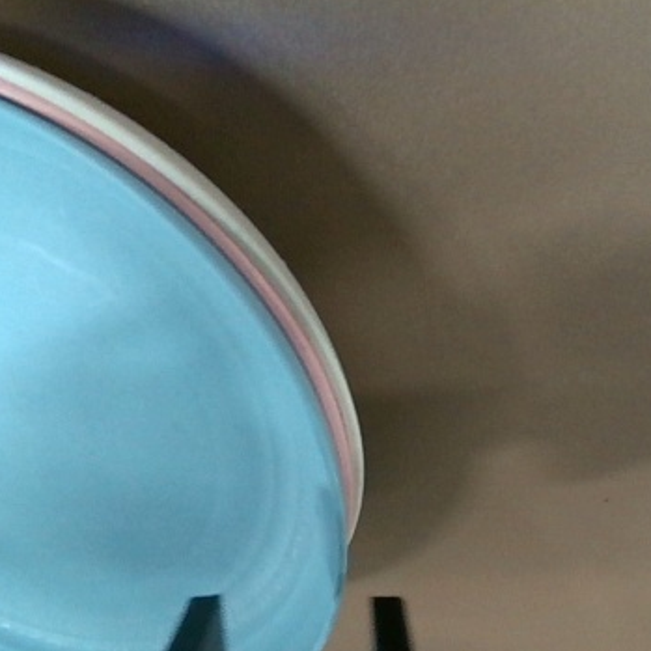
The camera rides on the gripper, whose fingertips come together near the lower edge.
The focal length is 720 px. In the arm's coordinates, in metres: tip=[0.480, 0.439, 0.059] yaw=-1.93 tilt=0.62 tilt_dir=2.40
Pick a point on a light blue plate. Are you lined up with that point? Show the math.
Light blue plate: pixel (34, 426)
Going straight down, the gripper lands at: (318, 566)
Gap right in the image ~ -0.089 m
Gap up in the image ~ 0.008 m
Image right, in the arm's axes = (cos(yaw), sin(yaw)) = (cos(-1.93), sin(-1.93)) = (-0.352, -0.936)
Image up, in the arm's axes = (-sin(yaw), cos(yaw)) = (0.936, -0.352)
Move = gap right * image right + gap up * image up = -0.089 * (-0.352, -0.936) + 0.008 * (0.936, -0.352) = (0.039, 0.080) m
Goal = tip + move = (0.480, 0.439) + (0.039, 0.080) = (0.519, 0.519) m
Distance to move = sqrt(0.039**2 + 0.080**2) = 0.089 m
Lined up (within 0.02 m)? 0.089 >= 0.02, so no
